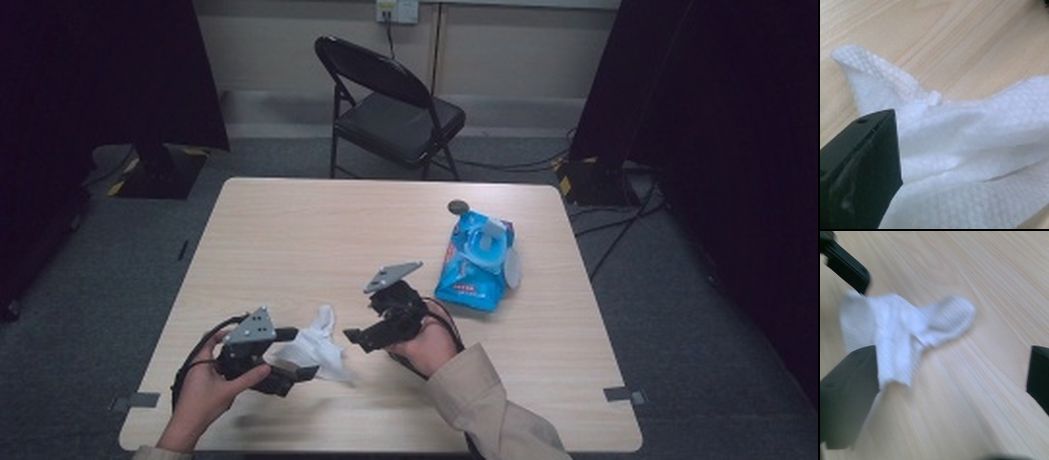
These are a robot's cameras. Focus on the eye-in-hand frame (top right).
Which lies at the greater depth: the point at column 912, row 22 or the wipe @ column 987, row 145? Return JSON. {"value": "point at column 912, row 22"}
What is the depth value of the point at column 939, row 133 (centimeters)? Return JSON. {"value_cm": 14.6}
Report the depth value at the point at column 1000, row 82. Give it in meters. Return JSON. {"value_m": 0.187}
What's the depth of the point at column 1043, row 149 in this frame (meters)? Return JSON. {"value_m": 0.152}
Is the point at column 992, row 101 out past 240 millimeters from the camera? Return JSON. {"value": false}
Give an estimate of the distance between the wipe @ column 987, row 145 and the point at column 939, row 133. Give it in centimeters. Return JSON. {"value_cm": 2.3}
